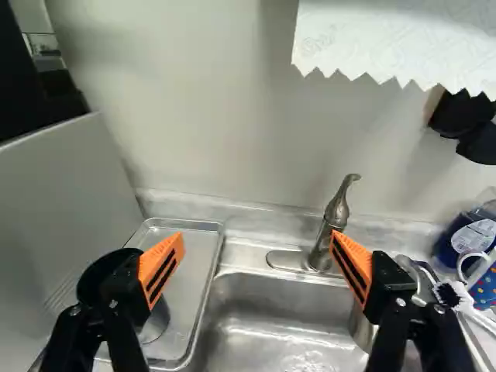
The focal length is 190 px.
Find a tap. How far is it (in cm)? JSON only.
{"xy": [336, 213], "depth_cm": 36.5}
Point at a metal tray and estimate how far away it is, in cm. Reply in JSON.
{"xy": [187, 290], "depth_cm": 40.1}
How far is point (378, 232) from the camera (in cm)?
49.4
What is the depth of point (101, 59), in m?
0.353
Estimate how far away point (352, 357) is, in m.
0.489
